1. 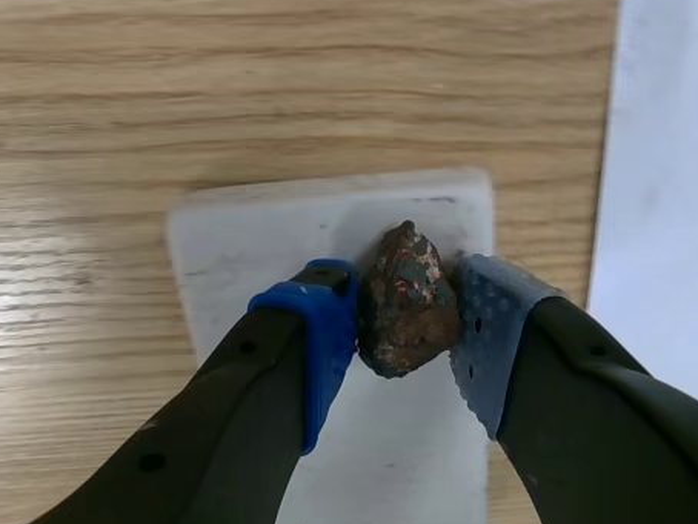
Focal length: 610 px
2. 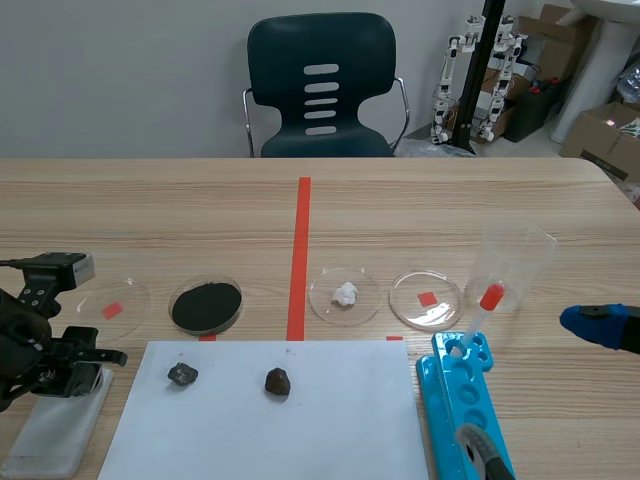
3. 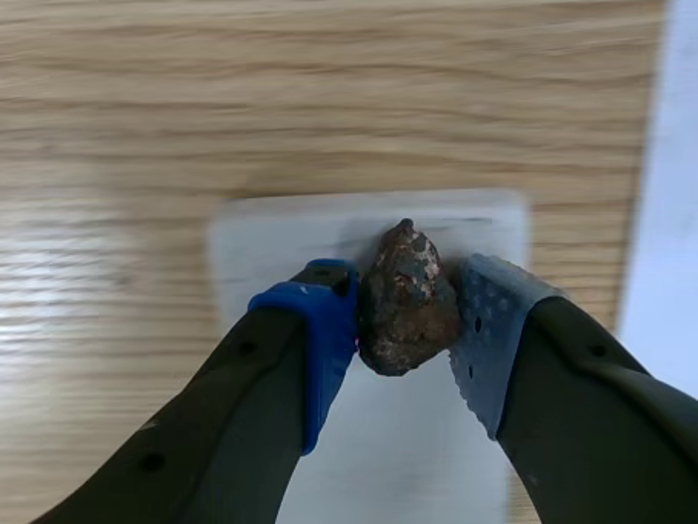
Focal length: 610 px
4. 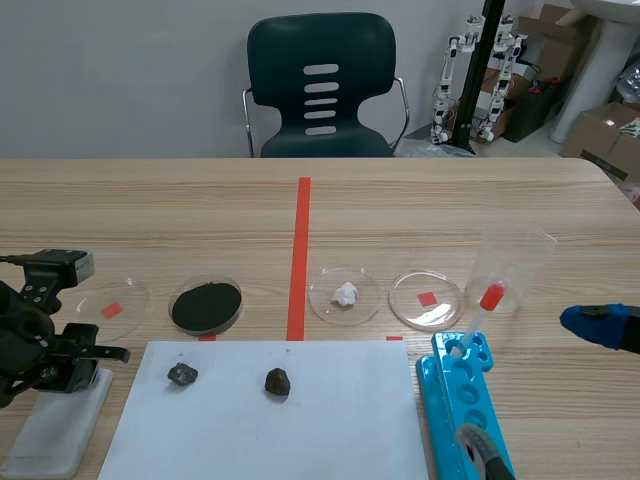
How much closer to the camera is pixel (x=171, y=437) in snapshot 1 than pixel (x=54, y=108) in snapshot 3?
3.8 cm.
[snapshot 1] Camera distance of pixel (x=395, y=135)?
11.5 cm.
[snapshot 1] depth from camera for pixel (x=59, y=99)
11.0 cm.
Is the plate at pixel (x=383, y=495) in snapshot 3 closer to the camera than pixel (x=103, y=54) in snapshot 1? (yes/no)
No.
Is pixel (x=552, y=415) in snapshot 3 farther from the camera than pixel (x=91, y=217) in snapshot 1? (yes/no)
No.
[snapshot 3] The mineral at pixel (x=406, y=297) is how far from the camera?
11.8 cm.
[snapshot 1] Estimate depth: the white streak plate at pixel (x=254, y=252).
11.0 cm.
